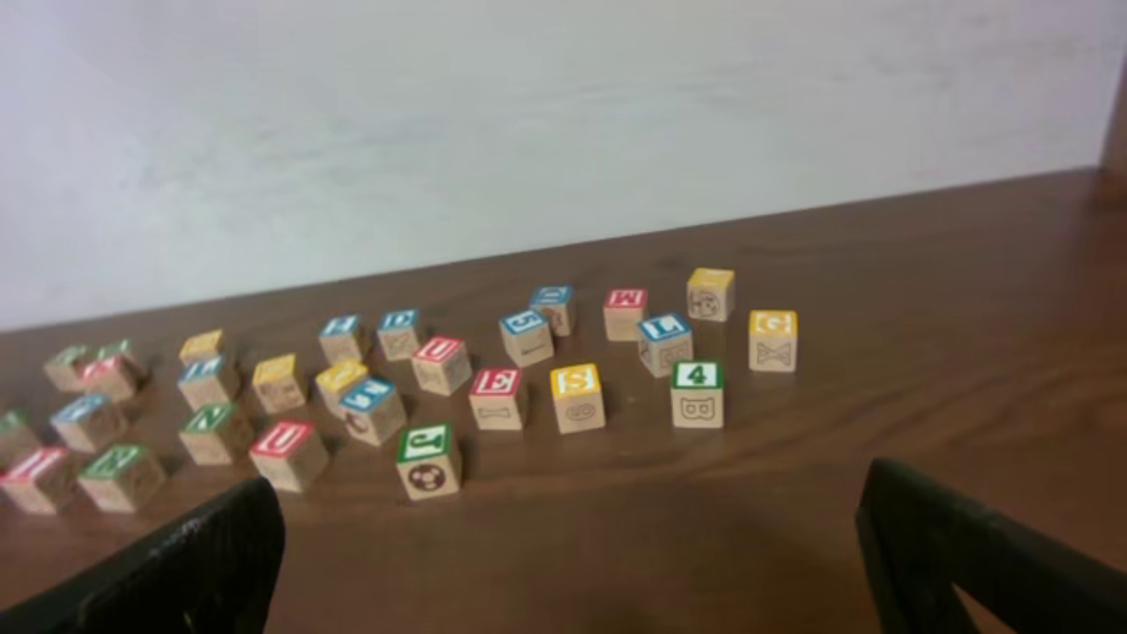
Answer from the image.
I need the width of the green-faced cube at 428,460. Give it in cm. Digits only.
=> 3.5
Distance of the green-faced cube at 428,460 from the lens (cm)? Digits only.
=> 32.5
